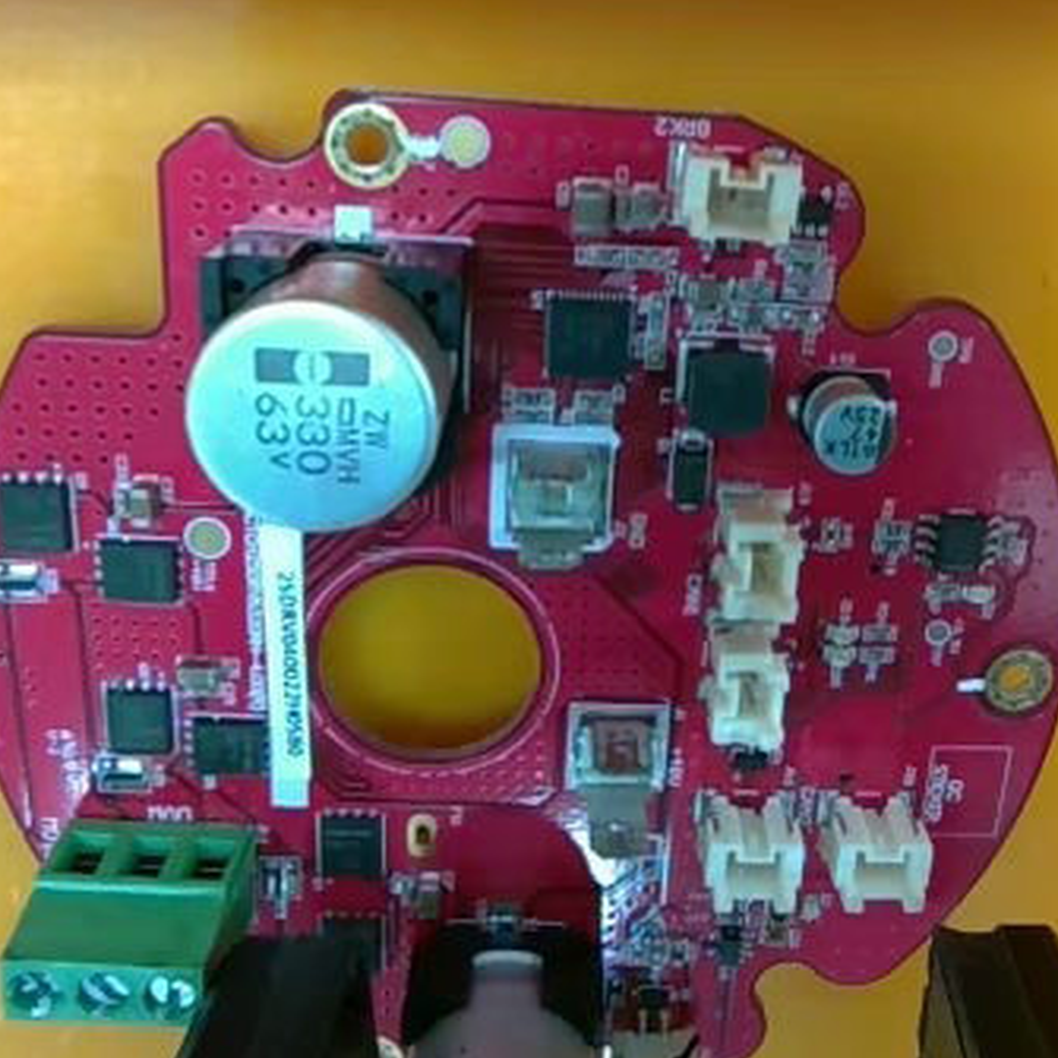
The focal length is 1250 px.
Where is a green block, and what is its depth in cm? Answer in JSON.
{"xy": [105, 923], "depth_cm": 9.6}
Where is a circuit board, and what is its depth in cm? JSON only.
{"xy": [784, 626], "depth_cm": 10.4}
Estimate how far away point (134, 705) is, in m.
0.10
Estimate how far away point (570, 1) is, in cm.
9.5
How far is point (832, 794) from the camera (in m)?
0.11
